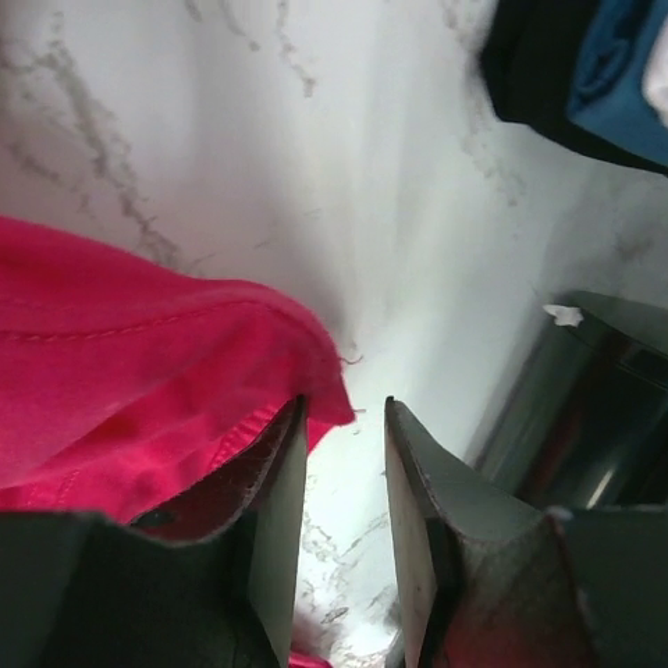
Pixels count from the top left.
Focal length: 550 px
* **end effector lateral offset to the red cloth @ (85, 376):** 52 millimetres left.
